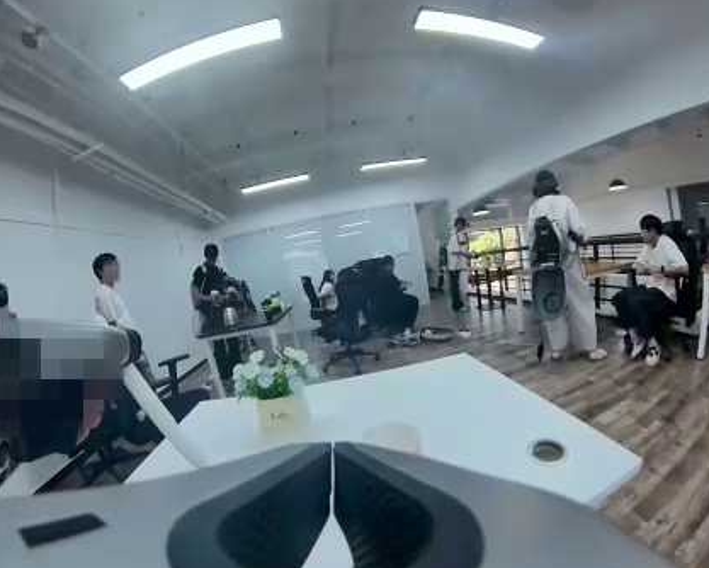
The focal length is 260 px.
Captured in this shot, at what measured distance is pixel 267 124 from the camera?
374.9 cm

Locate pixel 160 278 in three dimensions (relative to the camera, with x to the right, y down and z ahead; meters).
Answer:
(-2.769, -0.151, 3.119)

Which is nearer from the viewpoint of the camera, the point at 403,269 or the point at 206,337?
the point at 206,337

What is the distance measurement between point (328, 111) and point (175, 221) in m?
3.14

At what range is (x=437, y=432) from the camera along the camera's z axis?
0.44m

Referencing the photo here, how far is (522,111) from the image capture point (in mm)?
3099

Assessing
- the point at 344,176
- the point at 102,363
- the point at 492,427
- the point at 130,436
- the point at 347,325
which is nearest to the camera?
the point at 102,363

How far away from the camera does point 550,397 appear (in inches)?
59.30

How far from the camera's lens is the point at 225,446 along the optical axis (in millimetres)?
463

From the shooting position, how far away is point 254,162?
14.947 feet

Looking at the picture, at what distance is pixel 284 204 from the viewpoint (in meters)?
5.11

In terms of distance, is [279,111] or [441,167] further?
[441,167]

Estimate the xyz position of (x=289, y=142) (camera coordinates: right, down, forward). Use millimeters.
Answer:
(-1130, -2637, 4405)

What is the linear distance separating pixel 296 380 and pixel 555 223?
216.4 cm

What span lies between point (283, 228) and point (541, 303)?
4486mm

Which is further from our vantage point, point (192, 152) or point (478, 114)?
point (478, 114)

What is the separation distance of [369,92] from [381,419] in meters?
4.45

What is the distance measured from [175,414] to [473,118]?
19.162 ft

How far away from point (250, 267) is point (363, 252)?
2.27m

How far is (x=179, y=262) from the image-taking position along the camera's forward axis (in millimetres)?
3666

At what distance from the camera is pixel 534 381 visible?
1.75 meters

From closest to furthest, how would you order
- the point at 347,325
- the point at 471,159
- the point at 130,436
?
the point at 130,436 < the point at 347,325 < the point at 471,159

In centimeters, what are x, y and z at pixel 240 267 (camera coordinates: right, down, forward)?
(-227.9, -36.1, 488.6)
